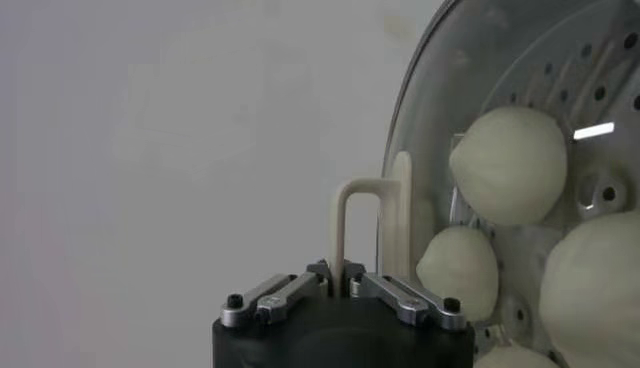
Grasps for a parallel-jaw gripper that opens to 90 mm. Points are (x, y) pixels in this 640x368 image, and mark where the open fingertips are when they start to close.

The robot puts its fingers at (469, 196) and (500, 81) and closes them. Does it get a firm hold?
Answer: No

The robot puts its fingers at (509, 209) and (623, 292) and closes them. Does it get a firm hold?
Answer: No

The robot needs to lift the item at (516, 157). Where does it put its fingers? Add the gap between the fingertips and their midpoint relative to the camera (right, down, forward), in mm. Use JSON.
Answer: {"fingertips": [[489, 226], [529, 101]], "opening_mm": 89, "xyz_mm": [126, -11, 220]}

